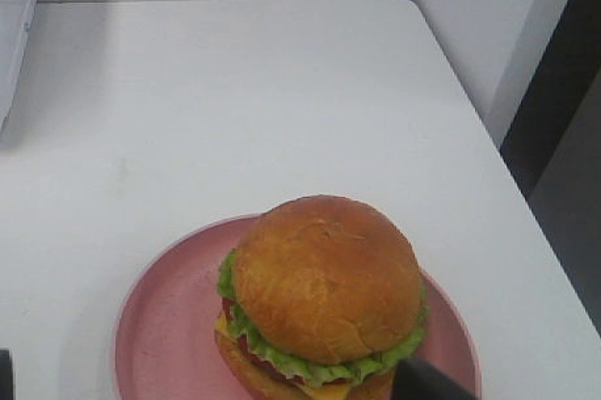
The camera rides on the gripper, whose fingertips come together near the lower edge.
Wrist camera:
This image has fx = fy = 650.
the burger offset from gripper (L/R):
Right 2 inches
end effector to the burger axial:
7 inches
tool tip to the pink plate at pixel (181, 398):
10 inches
